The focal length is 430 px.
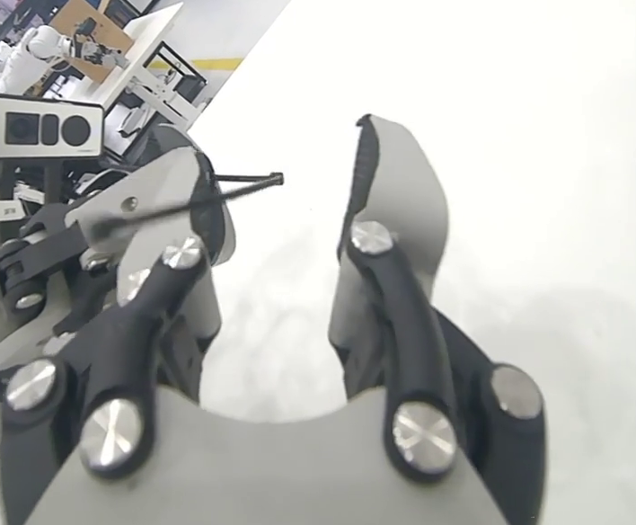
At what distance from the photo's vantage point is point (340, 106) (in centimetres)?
37.3

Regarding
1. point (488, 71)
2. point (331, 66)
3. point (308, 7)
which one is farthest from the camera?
point (308, 7)

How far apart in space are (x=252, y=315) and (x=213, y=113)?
343 mm

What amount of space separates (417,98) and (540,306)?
183 mm

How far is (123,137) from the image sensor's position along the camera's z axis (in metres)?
2.33

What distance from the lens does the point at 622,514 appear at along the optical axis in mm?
181

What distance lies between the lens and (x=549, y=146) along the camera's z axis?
241 millimetres

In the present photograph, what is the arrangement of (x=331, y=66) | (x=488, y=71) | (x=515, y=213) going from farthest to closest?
(x=331, y=66) → (x=488, y=71) → (x=515, y=213)

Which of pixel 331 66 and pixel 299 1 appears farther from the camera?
pixel 299 1

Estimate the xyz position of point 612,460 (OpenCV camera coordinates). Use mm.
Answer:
(110, 69, 186)

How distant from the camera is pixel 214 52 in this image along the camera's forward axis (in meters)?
2.52

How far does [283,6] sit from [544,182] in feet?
7.99

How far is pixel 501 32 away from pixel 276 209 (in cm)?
23.2

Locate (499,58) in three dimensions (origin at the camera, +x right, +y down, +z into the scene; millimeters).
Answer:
(135, -151, 284)

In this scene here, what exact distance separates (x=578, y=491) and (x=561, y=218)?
0.12 m

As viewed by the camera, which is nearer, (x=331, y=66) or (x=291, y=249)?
(x=291, y=249)

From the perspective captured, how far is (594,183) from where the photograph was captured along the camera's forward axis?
221 millimetres

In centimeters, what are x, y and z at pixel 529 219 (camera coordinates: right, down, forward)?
(11.6, -2.7, 23.4)

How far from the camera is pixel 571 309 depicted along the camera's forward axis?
0.21 meters

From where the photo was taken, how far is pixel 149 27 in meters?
1.42

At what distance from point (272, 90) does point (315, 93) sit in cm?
8.8

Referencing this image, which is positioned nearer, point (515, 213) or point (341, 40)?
point (515, 213)

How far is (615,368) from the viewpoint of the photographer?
0.636ft
